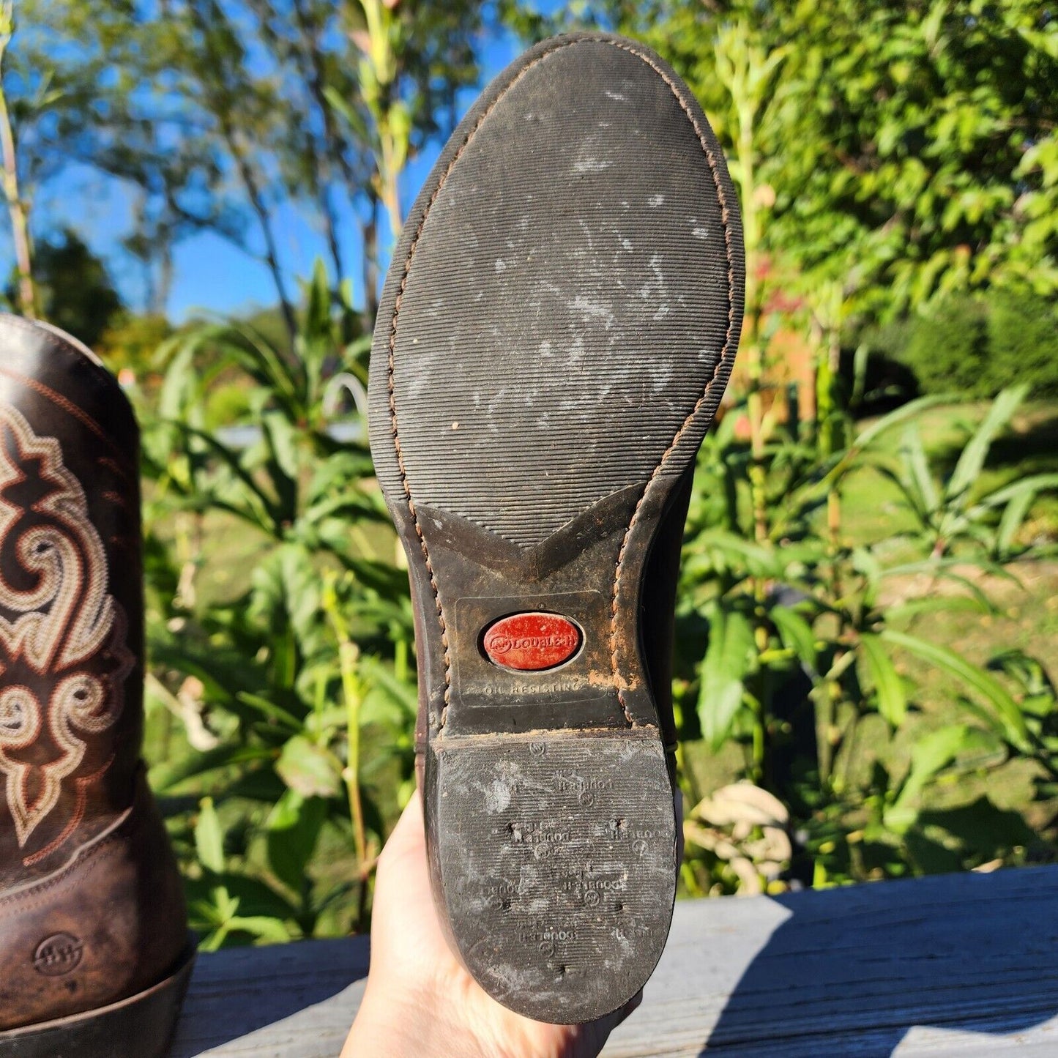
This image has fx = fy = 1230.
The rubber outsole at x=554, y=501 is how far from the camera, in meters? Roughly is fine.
That's 0.37 meters.
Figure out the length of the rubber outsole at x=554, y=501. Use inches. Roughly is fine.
Around 12 inches, longest side.
